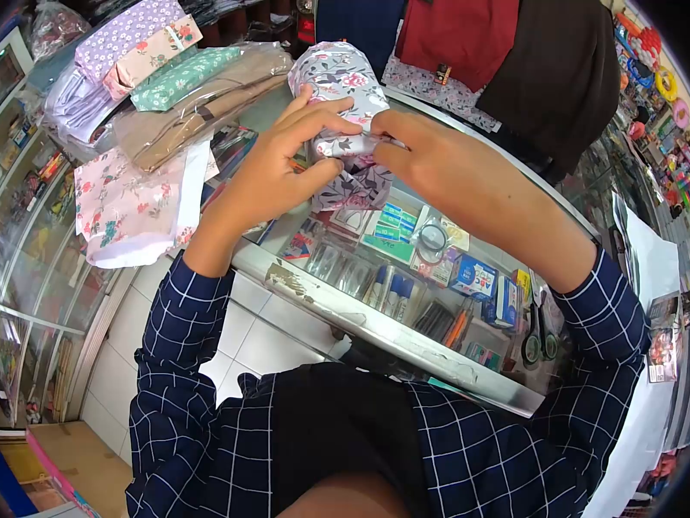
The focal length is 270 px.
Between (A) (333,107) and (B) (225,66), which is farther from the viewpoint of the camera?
(B) (225,66)

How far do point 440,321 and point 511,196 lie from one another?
0.37 metres

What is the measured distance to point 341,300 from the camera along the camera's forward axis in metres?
0.25

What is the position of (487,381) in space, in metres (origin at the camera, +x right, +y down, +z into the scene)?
(0.155, 0.129, 0.232)

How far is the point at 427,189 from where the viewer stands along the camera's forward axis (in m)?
0.15

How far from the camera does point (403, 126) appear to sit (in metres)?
0.15

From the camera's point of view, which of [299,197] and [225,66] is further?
[225,66]

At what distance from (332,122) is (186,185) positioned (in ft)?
0.65

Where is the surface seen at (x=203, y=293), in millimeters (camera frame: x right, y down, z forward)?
(-133, 32, 222)

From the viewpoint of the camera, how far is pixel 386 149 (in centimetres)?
16.7

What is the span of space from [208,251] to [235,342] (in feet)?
3.77

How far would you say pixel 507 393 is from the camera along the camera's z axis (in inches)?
9.07

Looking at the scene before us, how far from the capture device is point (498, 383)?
0.762 feet

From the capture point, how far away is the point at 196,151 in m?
0.29

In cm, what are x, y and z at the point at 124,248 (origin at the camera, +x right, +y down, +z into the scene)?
(-26.3, -1.6, 23.6)

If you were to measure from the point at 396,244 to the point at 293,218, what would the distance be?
0.865ft

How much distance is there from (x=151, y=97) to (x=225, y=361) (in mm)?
1205

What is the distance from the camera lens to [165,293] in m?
0.21

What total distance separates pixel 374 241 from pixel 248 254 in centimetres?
28.5

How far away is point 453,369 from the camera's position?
0.24 meters
